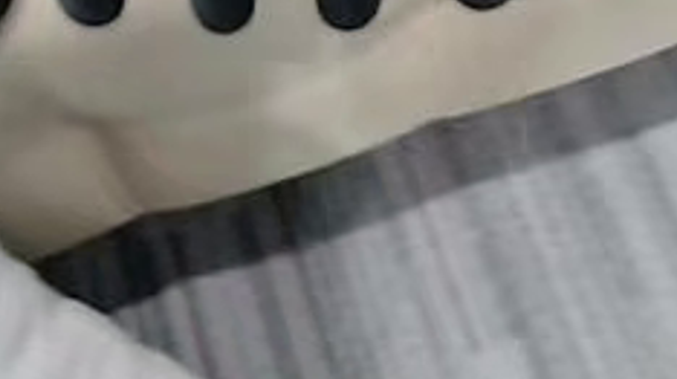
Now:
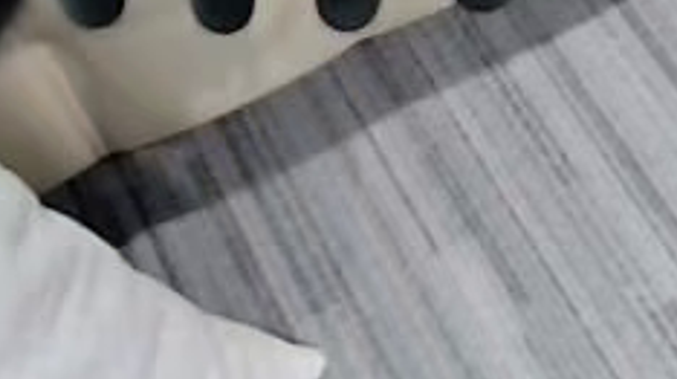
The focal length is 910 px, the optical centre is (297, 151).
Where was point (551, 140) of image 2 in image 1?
[618, 246]
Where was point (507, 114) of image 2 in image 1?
[576, 210]
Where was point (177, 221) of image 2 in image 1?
[215, 276]
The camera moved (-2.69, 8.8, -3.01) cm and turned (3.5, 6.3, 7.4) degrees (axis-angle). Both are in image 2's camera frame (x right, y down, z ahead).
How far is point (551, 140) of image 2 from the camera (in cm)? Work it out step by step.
Same point in image 1: (618, 246)
Lens distortion: small
With the camera's turn undone = (618, 246) rotated by (-3.5, -6.3, -7.4) degrees = (524, 264)
Parallax in y = 264 − 140 = 124 px
Pixels from centre = 264 − 151 = 113 px
Depth = (focal length × move down − pixels from centre × move ahead) / parallax = (910 × 8.8 − 113 × (-3.01)) / 124 = (8008 − (-340.13)) / 124 = 8348.13 / 124 = 67.3 cm
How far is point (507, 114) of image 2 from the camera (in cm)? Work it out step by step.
Same point in image 1: (576, 210)
Lens distortion: small
With the camera's turn undone = (576, 210) rotated by (-3.5, -6.3, -7.4) degrees = (480, 234)
Parallax in y = 234 − 114 = 120 px
Pixels from centre = 234 − 151 = 83 px
Depth = (focal length × move down − pixels from centre × move ahead) / parallax = (910 × 8.8 − 83 × (-3.01)) / 120 = (8008 − (-249.83)) / 120 = 8257.83 / 120 = 68.8 cm
